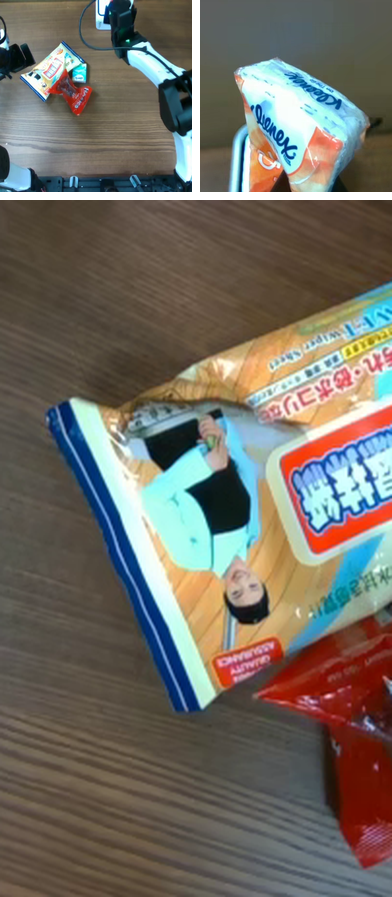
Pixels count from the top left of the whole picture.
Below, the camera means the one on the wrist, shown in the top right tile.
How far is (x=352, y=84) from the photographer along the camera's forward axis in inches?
10.40

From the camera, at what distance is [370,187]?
0.839ft

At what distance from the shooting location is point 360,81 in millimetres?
260

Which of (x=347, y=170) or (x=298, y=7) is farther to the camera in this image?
(x=347, y=170)

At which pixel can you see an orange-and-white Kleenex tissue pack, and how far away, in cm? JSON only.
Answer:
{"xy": [296, 129], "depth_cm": 6.8}

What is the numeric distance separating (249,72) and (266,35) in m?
0.144

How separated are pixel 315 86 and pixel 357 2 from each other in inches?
6.11

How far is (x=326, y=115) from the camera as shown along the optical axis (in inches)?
2.69

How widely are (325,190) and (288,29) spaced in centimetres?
18.1

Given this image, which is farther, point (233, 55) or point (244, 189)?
point (233, 55)

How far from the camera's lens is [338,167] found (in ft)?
0.207

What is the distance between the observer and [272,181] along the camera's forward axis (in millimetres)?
92

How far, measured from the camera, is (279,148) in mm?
72

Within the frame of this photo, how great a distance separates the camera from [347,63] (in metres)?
0.243

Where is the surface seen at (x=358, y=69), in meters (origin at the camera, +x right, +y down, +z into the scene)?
(0.074, -0.031, 0.249)

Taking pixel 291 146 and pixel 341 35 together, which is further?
pixel 341 35

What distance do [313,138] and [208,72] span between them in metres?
0.218

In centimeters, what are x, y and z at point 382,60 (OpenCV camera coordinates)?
(10.0, -4.1, 24.1)
